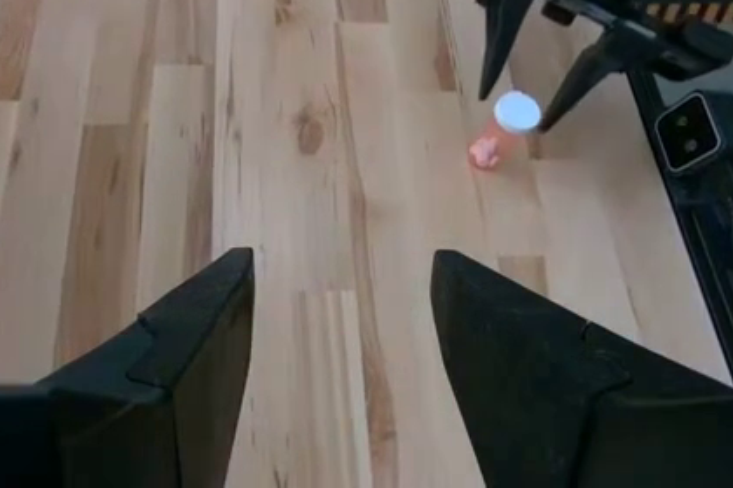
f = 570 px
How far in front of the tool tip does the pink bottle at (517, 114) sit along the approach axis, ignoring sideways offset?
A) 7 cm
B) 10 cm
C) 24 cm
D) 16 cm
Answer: C) 24 cm
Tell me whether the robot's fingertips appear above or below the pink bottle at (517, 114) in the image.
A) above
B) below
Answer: B) below
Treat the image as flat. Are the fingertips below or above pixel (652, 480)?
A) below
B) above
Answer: B) above
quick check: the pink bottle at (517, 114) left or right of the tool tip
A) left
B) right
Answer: B) right
